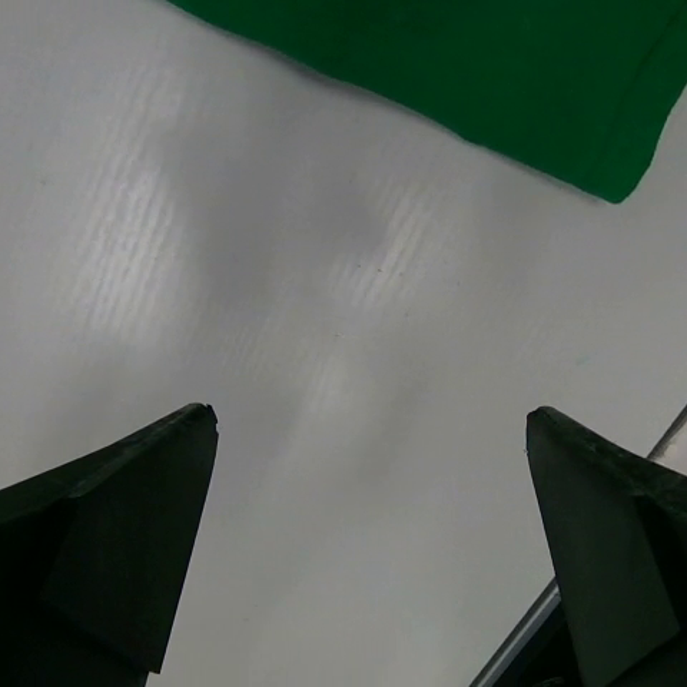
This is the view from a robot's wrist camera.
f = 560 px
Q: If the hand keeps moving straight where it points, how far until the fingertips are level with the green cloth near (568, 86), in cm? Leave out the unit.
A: 12.4
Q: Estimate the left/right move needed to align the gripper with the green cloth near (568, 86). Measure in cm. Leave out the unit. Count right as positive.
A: 7.1
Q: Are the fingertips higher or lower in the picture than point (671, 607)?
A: higher
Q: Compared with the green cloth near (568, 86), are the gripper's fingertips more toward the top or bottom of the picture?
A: bottom
